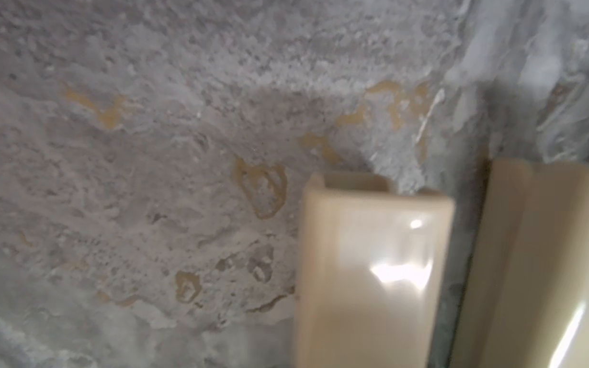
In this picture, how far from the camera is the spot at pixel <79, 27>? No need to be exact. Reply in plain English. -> In this image, the depth of the spot at pixel <79, 27> is roughly 80 mm.
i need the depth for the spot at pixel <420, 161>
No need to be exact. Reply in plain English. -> In camera coordinates, the spot at pixel <420, 161> has a depth of 88 mm.
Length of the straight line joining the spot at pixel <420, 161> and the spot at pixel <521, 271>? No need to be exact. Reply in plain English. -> The distance of the spot at pixel <420, 161> from the spot at pixel <521, 271> is about 36 mm.
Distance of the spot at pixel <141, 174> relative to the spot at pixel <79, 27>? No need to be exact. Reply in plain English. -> The actual distance between the spot at pixel <79, 27> and the spot at pixel <141, 174> is close to 33 mm.
